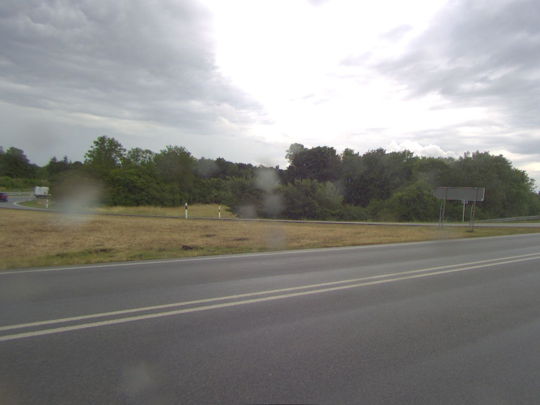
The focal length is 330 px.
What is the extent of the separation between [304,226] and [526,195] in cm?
4954

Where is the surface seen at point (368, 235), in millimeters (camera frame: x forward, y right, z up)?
(15232, 4597, -1477)

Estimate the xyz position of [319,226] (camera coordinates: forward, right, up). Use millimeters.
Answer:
(18884, 2864, -1305)

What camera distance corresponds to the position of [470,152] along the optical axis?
5166cm

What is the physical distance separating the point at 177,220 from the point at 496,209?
53.1 m

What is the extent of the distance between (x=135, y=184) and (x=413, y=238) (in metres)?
54.7

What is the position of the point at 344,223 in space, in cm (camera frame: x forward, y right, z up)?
(2188, 498, -134)

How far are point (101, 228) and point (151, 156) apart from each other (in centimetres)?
6633

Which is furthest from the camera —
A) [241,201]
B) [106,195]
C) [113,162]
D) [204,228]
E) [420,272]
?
[113,162]

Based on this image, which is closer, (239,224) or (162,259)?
(162,259)

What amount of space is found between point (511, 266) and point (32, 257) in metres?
12.0

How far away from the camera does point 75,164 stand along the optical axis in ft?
213

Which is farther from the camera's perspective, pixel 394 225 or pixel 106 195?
pixel 106 195

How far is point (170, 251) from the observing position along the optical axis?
9755 millimetres

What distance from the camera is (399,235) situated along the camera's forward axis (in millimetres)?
15545

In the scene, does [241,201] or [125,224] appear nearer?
[125,224]

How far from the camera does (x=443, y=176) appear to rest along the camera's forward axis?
4810cm

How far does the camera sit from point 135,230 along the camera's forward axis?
46.9 feet

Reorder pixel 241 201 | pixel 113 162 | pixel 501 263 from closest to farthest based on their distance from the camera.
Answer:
pixel 501 263, pixel 241 201, pixel 113 162

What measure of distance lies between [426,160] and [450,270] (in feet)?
157

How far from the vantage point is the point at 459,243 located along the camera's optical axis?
12.2 metres

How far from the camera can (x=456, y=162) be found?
48.6m

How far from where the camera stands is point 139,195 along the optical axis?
58.2 meters
